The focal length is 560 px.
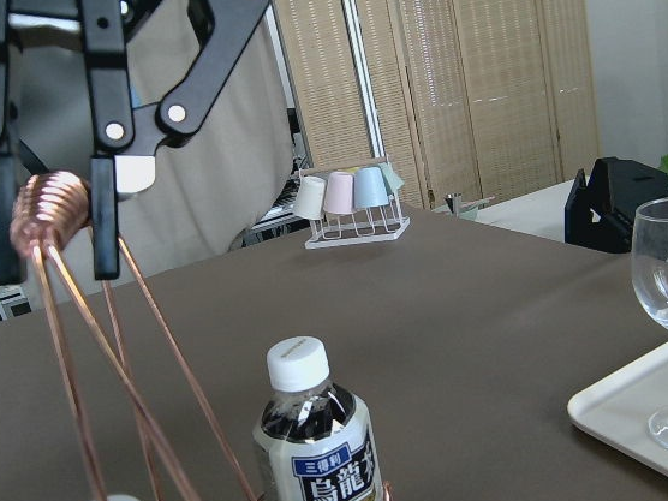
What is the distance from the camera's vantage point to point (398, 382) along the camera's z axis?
2.121 feet

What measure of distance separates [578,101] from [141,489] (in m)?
2.457

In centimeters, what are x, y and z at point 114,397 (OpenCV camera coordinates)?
(-30.6, 20.5, 78.6)

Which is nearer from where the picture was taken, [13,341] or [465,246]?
[465,246]

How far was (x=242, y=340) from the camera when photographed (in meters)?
0.869

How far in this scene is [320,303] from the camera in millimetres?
944

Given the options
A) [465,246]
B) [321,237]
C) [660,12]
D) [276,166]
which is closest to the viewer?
[465,246]

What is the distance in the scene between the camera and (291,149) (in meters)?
2.161

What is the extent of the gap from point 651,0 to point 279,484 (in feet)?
10.044

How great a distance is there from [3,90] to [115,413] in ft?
2.144

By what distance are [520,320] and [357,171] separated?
1.923ft

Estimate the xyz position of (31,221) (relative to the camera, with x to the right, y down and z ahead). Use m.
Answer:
(-0.083, -0.008, 0.155)

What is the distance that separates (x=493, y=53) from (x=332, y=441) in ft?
7.351

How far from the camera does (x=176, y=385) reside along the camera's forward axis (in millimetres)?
774

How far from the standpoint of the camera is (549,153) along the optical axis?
2.413m

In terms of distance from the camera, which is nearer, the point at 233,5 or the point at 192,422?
the point at 233,5

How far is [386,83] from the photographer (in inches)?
75.84

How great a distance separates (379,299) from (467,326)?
19.4cm

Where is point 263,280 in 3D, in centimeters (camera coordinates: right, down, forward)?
(-14.4, 6.2, 114.5)

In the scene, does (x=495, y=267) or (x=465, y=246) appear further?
(x=465, y=246)

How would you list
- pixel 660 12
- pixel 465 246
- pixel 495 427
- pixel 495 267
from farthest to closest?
pixel 660 12, pixel 465 246, pixel 495 267, pixel 495 427

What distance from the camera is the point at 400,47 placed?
6.217 feet

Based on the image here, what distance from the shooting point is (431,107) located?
2041 millimetres
